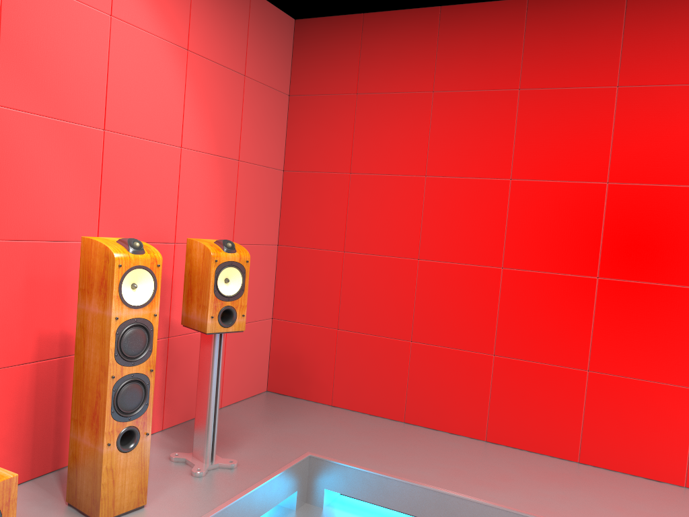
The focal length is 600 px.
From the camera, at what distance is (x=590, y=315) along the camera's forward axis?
10.4ft

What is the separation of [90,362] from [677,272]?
2743mm

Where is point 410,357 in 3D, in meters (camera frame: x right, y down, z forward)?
(0.40, 0.60, 3.62)

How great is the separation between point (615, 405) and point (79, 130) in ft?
9.58

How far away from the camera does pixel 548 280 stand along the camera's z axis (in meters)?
3.26

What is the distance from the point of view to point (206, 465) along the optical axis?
273cm

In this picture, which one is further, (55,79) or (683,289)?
(683,289)

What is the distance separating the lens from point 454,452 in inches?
126

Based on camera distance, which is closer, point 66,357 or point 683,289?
point 66,357

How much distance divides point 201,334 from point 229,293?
0.27m

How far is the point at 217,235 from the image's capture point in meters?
3.44

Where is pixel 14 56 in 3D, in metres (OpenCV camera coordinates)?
(-1.24, -0.76, 2.25)

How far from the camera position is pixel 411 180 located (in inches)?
142

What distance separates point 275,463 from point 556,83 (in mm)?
2464

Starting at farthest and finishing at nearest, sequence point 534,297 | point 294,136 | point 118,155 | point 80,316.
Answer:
point 294,136 → point 534,297 → point 118,155 → point 80,316

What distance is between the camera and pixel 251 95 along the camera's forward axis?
3599 mm

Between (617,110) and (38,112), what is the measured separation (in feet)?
8.98

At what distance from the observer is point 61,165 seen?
8.13 ft

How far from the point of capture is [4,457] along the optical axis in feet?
7.78

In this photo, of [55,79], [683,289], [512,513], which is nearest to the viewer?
[55,79]

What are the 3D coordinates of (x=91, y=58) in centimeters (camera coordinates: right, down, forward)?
(-109, -86, 256)

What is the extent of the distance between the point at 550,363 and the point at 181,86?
2.45 meters

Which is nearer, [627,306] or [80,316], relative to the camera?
[80,316]
